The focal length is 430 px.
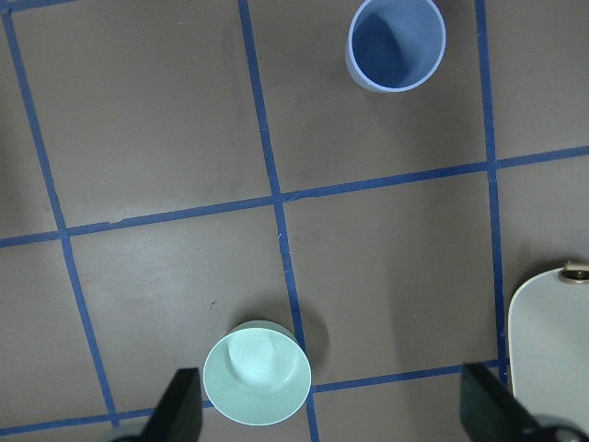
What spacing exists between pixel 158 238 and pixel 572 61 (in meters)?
0.482

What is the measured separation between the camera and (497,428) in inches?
4.63

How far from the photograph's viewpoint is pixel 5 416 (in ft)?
1.749

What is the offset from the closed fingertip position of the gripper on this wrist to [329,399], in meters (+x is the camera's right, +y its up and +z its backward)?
(0.028, -0.161, -0.365)

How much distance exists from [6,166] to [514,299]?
1.923 ft

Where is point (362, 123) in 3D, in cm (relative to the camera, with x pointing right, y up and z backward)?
(7.0, 10.4, -45.6)

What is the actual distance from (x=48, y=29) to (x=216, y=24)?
174mm

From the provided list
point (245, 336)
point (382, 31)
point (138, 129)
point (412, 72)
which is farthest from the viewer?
point (245, 336)

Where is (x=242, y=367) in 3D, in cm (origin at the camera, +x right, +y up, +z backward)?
(-6.5, -17.6, -51.4)

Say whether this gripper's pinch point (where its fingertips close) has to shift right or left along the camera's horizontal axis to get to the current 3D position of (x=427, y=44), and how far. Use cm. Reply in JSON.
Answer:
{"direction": "right", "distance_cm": 10.2}

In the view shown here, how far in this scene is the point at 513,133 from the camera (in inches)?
18.02

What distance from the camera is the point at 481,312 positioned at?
1.644ft

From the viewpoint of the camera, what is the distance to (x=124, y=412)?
1.740ft

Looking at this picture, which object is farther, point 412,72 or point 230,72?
point 230,72

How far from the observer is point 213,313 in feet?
1.648

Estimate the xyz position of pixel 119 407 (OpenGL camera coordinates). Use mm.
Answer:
(-220, -231, -529)

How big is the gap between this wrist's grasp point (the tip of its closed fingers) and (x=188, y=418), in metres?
0.054

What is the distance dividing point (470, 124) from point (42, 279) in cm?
51.0

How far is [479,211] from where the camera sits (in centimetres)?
47.6

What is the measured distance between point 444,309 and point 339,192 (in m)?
0.186

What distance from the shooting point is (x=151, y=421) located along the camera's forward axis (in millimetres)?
112

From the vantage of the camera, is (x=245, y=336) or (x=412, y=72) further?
(x=245, y=336)

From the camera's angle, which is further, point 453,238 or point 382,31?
point 453,238

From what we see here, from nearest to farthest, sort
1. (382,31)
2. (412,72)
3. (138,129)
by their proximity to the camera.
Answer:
(412,72)
(382,31)
(138,129)

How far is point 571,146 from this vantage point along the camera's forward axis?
0.460m

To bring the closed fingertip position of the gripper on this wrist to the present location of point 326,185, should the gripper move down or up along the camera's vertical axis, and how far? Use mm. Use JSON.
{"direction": "up", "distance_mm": 97}

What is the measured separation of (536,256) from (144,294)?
1.483ft
